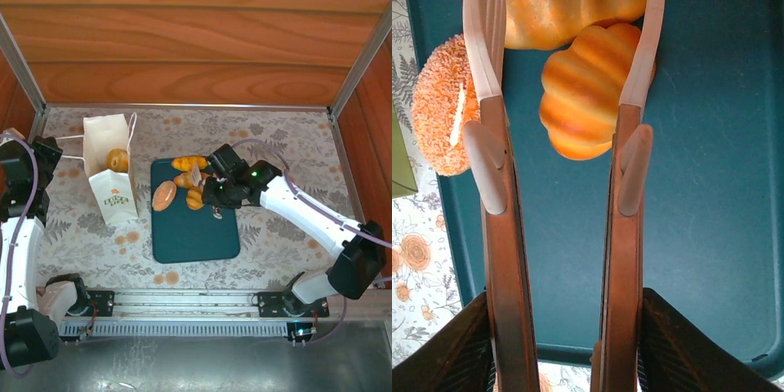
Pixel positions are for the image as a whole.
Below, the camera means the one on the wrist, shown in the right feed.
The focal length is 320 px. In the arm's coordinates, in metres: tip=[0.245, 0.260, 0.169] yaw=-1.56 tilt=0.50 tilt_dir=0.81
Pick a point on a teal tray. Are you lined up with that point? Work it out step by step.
Teal tray: at (706, 204)
Spot straight below the gripper: (566, 305)
Gap right in the image ≈ 0.046 m
Gap up in the image ≈ 0.011 m
Image right, in the arm's axes = (cos(yaw), sin(yaw)) = (cos(-1.56), sin(-1.56)) = (0.011, -1.000)
Image up, in the arm's axes = (-sin(yaw), cos(yaw)) = (1.000, 0.011)
Move = gap right × image right + gap up × image up = 0.046 × (0.011, -1.000) + 0.011 × (1.000, 0.011) = (0.012, -0.046) m
Goal = tip + move = (0.245, 0.260) + (0.012, -0.046) = (0.257, 0.214) m
Distance to move = √(0.012² + (-0.046)²) = 0.048 m
Lined up (within 0.02 m)? 0.048 ≥ 0.02, so no
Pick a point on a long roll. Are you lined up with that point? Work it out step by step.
Long roll: at (558, 16)
Spot straight below the gripper: (566, 305)
Gap right in the image ≈ -0.046 m
Gap up in the image ≈ 0.134 m
Image right, in the arm's axes = (cos(yaw), sin(yaw)) = (cos(-1.56), sin(-1.56)) = (0.011, -1.000)
Image up, in the arm's axes = (-sin(yaw), cos(yaw)) = (1.000, 0.011)
Move = gap right × image right + gap up × image up = -0.046 × (0.011, -1.000) + 0.134 × (1.000, 0.011) = (0.133, 0.047) m
Goal = tip + move = (0.245, 0.260) + (0.133, 0.047) = (0.378, 0.307) m
Distance to move = √(0.133² + 0.047²) = 0.141 m
Lined up (within 0.02 m)? 0.141 ≥ 0.02, so no
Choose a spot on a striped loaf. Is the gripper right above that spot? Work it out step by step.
Striped loaf: at (587, 98)
Spot straight below the gripper: (566, 305)
Gap right in the image ≈ -0.023 m, ignoring height (the point only appears right of the landing spot because of the viewpoint)
Gap up in the image ≈ 0.079 m
Image right, in the arm's axes = (cos(yaw), sin(yaw)) = (cos(-1.56), sin(-1.56)) = (0.011, -1.000)
Image up, in the arm's axes = (-sin(yaw), cos(yaw)) = (1.000, 0.011)
Move = gap right × image right + gap up × image up = -0.023 × (0.011, -1.000) + 0.079 × (1.000, 0.011) = (0.079, 0.024) m
Goal = tip + move = (0.245, 0.260) + (0.079, 0.024) = (0.324, 0.284) m
Distance to move = √(0.079² + 0.024²) = 0.083 m
Lined up (within 0.02 m)? 0.083 ≥ 0.02, so no
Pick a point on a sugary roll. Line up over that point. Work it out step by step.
Sugary roll: at (444, 114)
Spot straight below the gripper: (566, 305)
Gap right in the image ≈ -0.129 m
Gap up in the image ≈ 0.076 m
Image right, in the arm's axes = (cos(yaw), sin(yaw)) = (cos(-1.56), sin(-1.56)) = (0.011, -1.000)
Image up, in the arm's axes = (-sin(yaw), cos(yaw)) = (1.000, 0.011)
Move = gap right × image right + gap up × image up = -0.129 × (0.011, -1.000) + 0.076 × (1.000, 0.011) = (0.075, 0.130) m
Goal = tip + move = (0.245, 0.260) + (0.075, 0.130) = (0.320, 0.390) m
Distance to move = √(0.075² + 0.130²) = 0.150 m
Lined up already (within 0.02 m)? 0.150 ≥ 0.02, so no
